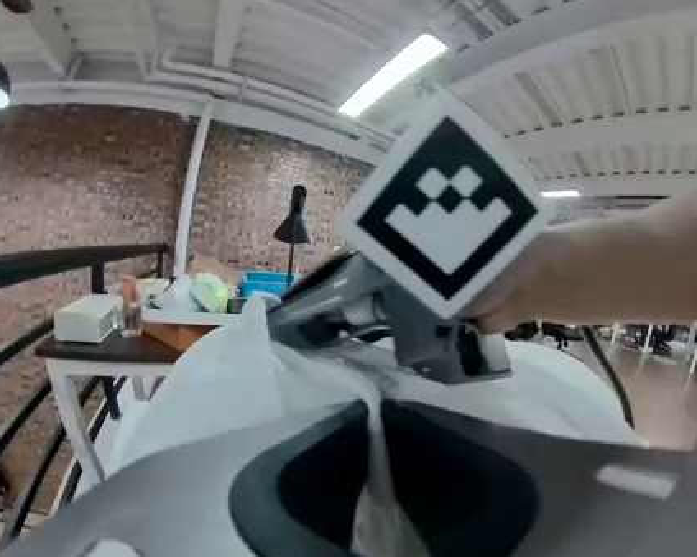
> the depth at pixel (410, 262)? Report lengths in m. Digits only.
0.09
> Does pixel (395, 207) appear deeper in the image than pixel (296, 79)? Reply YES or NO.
NO.
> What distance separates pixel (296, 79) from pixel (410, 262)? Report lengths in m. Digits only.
3.21
